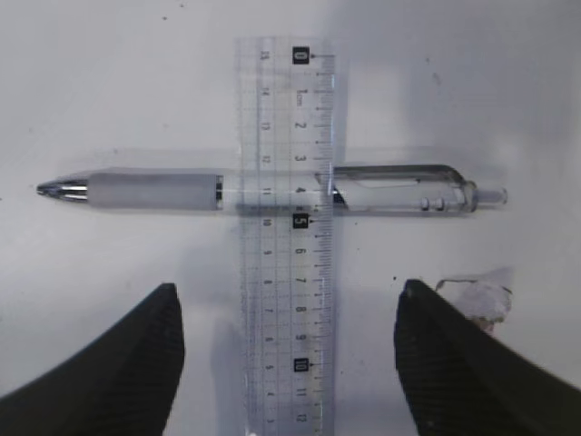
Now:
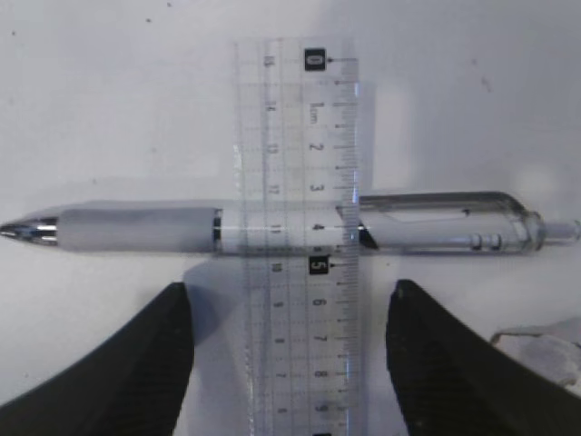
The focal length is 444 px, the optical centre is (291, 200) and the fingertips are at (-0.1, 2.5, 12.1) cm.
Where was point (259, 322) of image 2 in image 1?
[251, 266]
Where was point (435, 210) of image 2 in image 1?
[394, 178]
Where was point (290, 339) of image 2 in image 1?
[276, 280]
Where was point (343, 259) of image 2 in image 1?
[320, 216]
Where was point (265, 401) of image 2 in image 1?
[256, 332]
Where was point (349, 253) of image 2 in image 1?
[324, 212]
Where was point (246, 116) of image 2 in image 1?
[245, 99]
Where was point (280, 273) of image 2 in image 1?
[269, 227]
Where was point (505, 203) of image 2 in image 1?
[448, 174]
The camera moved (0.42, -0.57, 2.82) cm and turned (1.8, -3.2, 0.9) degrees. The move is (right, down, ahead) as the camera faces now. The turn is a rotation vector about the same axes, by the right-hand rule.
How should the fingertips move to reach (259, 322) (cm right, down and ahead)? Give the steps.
In image 1: (251, 266)
Lens distortion: small
Without the rotation = (251, 266) rotated by (-1.8, 3.2, -0.9) degrees = (277, 281)
Parallax in y = 281 - 322 = -41 px
Pixels from centre = 281 - 200 = 81 px
Depth = (focal length * move down - pixels from centre * move ahead) / parallax = (444 * (-0.57) - 81 * 2.82) / (-41) = (-253.08 - 228.42) / (-41) = -481.5 / (-41) = 11.7 cm
Right of the camera = (x - centre x) * depth / focal length = (259 - 291) * 11.7 / 444 = -0.8 cm
Down from the camera = (y - centre y) * depth / focal length = (322 - 200) * 11.7 / 444 = 3.2 cm
Offset = (right, down, depth) - fingertips = (-0.8, 3.2, 11.7) - (-0.1, 2.5, 12.1) = (-0.7, 0.7, -0.4) cm
Between the fingers? yes
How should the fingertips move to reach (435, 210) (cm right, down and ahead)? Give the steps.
In image 1: (394, 178)
Lens distortion: small
Without the rotation = (394, 178) rotated by (-1.8, 3.2, -0.9) degrees = (420, 190)
Parallax in y = 190 - 210 = -20 px
Pixels from centre = 190 - 200 = -10 px
Depth = (focal length * move down - pixels from centre * move ahead) / parallax = (444 * (-0.57) - (-10) * 2.82) / (-20) = (-253.08 - (-28.2)) / (-20) = -224.88 / (-20) = 11.2 cm
Right of the camera = (x - centre x) * depth / focal length = (435 - 291) * 11.2 / 444 = 3.6 cm
Down from the camera = (y - centre y) * depth / focal length = (210 - 200) * 11.2 / 444 = 0.3 cm
Offset = (right, down, depth) - fingertips = (3.6, 0.3, 11.2) - (-0.1, 2.5, 12.1) = (3.7, -2.2, -0.9) cm
Between the fingers? no
